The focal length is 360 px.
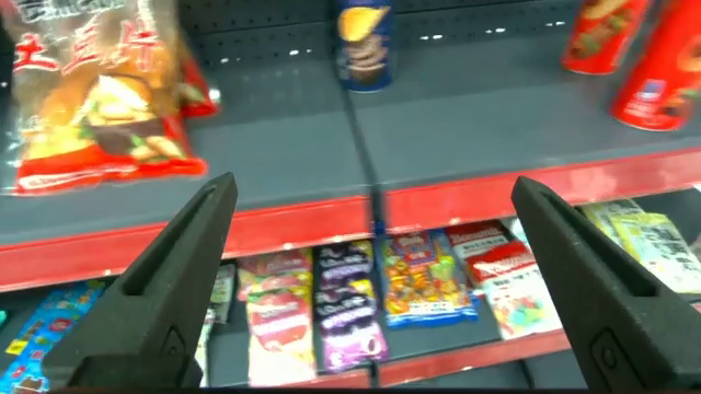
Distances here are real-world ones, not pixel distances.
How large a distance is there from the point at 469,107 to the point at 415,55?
161 millimetres

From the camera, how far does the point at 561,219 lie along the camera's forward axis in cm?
10.4

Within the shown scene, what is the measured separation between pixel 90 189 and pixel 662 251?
97.5 centimetres

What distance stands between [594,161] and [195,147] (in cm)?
40.3

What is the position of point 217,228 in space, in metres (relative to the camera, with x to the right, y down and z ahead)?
(-0.042, 0.008, 0.111)

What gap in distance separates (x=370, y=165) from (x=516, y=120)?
17.5 centimetres

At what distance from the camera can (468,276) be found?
717 millimetres

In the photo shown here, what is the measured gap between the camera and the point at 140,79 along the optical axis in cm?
33.4

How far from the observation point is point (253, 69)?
52.4 centimetres

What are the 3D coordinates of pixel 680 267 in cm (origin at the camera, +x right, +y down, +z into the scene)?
(64.6, 13.0, 71.3)

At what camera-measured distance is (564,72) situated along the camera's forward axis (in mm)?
467

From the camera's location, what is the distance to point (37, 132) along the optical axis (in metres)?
0.34

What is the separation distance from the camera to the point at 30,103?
0.35m

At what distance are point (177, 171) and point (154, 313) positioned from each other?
31.7cm

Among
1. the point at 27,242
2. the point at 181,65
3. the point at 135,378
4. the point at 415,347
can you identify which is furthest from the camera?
the point at 415,347

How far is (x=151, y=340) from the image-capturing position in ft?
0.23

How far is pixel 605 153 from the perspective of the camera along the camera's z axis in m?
0.34

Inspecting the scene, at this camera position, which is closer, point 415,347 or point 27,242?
point 27,242

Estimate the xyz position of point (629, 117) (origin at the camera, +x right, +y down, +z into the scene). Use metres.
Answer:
(0.288, -0.088, 0.376)

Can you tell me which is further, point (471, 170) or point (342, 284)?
point (342, 284)

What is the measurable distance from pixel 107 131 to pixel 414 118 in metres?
0.31

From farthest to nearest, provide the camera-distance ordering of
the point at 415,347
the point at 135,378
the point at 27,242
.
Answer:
the point at 415,347, the point at 27,242, the point at 135,378

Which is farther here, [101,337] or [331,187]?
[331,187]
